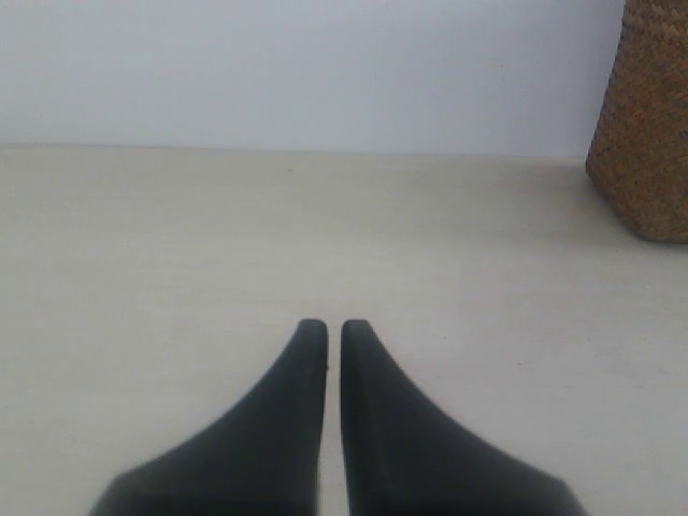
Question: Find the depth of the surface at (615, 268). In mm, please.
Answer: 474

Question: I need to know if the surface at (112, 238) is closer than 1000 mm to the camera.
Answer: yep

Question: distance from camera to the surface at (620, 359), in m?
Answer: 0.378

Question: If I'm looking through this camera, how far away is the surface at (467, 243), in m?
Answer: 0.506

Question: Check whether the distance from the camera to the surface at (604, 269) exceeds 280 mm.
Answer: yep

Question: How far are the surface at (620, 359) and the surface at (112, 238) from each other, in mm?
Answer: 443

